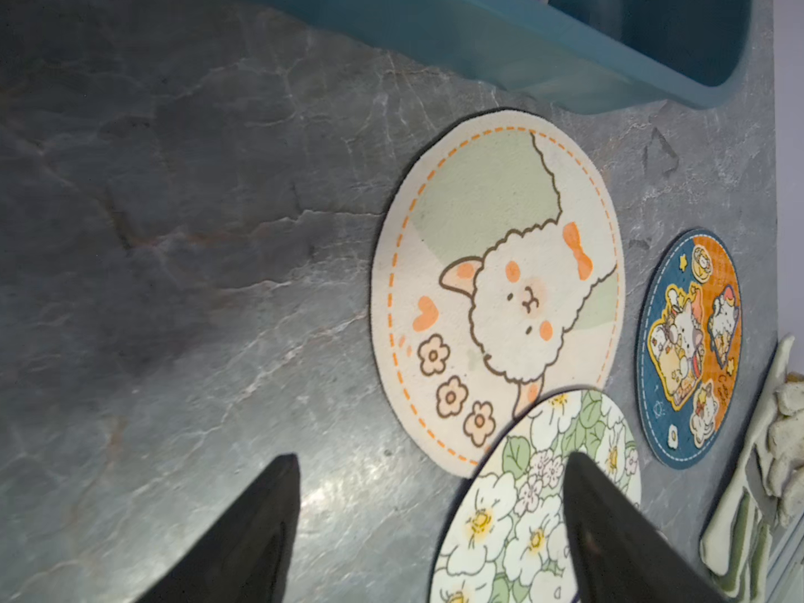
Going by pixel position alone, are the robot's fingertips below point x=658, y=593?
no

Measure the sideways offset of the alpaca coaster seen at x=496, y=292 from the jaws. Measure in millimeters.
right by 39

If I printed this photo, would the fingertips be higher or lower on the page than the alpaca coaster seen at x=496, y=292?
lower

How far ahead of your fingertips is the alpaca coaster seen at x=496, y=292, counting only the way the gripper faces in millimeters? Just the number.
100

